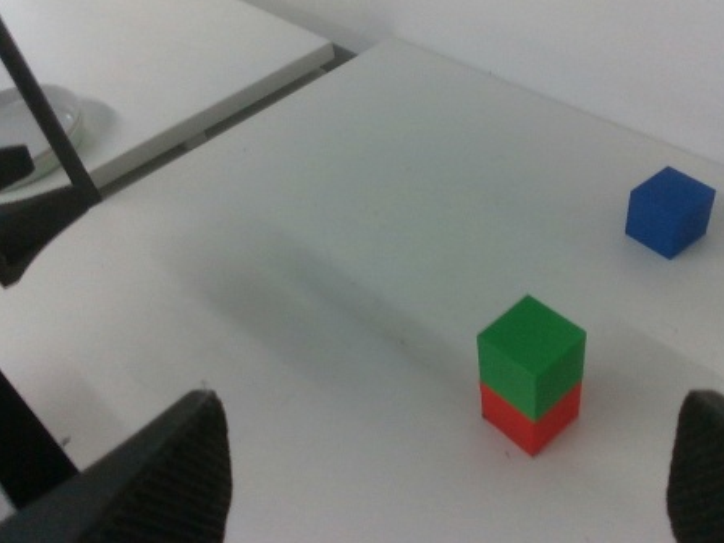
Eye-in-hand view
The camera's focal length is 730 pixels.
Question: What's the horizontal offset of the green cube at (530, 343) from the tool tip in this view?
Answer: 2.7 in right

Question: How far forward is the green cube at (530, 343), measured from the fingertips along where the gripper points?
Answer: 12.1 in

